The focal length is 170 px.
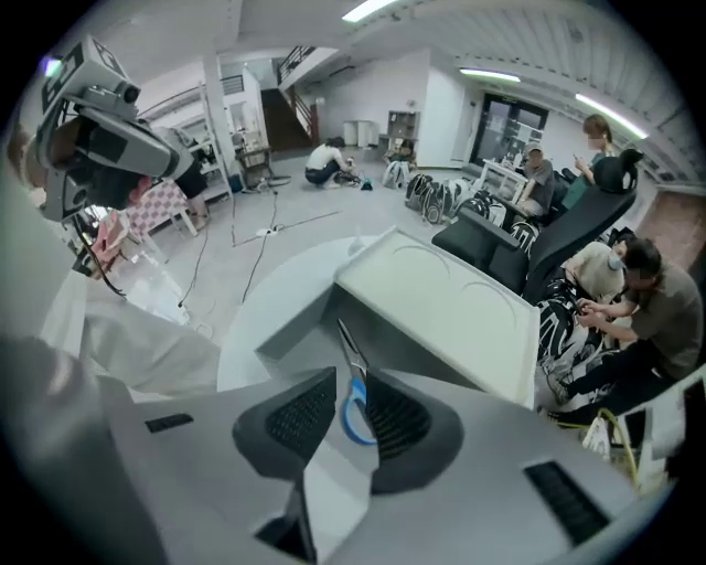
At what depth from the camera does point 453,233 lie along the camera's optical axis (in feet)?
2.317

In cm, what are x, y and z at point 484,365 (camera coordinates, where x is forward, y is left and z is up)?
(11.7, -11.7, -7.2)

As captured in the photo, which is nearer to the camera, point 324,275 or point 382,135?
point 324,275

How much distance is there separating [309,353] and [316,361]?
0.043ft

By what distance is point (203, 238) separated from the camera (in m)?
1.469

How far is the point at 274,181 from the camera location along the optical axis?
7.638 ft

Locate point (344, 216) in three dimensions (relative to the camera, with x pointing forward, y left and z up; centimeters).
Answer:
(168.2, 9.1, 72.6)

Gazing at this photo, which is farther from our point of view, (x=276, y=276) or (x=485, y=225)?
(x=485, y=225)

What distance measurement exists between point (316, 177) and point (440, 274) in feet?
7.945

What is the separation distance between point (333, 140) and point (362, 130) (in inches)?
92.08

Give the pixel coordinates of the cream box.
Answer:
(441, 313)

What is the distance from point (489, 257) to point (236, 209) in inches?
104.21

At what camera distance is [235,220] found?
5.489 ft

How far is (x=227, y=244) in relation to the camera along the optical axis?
139.1cm

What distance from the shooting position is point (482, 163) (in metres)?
3.399

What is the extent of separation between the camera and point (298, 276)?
0.935ft

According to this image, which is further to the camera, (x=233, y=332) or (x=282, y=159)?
(x=282, y=159)

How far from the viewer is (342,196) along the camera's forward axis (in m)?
2.000
